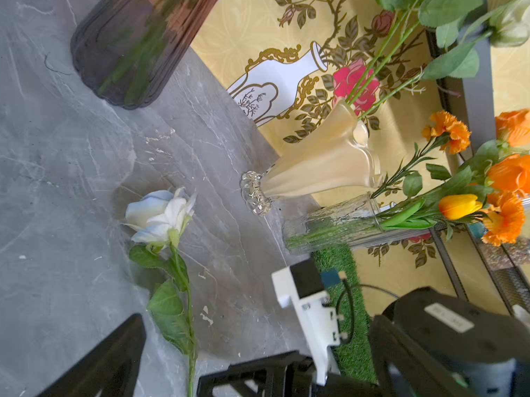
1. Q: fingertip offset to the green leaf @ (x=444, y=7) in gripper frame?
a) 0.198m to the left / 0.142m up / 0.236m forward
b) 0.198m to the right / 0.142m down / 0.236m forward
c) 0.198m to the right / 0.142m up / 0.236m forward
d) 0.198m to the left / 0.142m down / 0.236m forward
c)
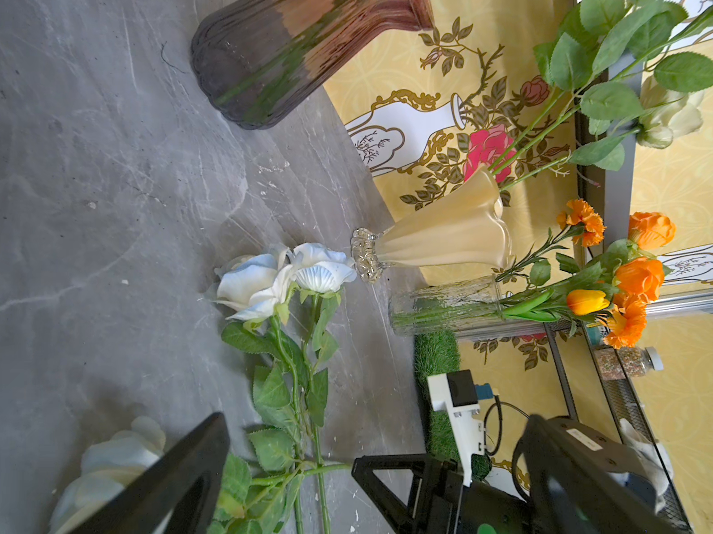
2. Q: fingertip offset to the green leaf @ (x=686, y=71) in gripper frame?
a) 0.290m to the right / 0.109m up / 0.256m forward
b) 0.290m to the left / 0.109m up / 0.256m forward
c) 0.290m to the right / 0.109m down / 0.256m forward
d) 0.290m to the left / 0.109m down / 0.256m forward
a)
